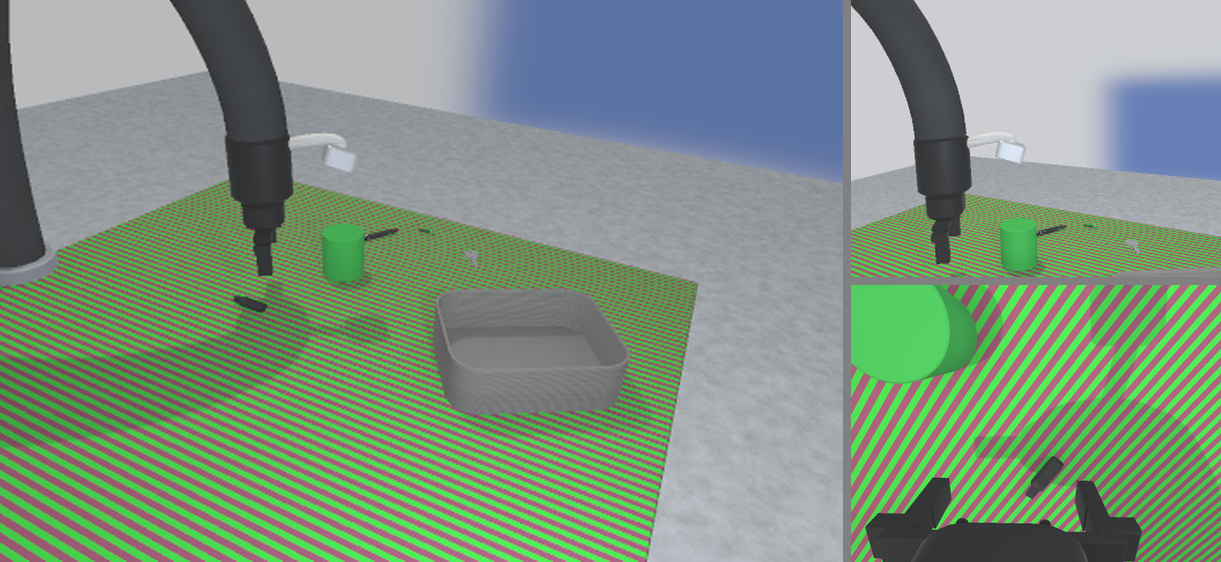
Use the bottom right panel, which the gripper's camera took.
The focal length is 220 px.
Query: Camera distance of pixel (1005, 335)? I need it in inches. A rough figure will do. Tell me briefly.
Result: About 6 inches.
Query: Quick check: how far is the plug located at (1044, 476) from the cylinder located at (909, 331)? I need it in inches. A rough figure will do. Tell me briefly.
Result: Around 6 inches.
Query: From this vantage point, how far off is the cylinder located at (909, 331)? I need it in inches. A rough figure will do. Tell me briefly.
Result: Somewhere near 4 inches.
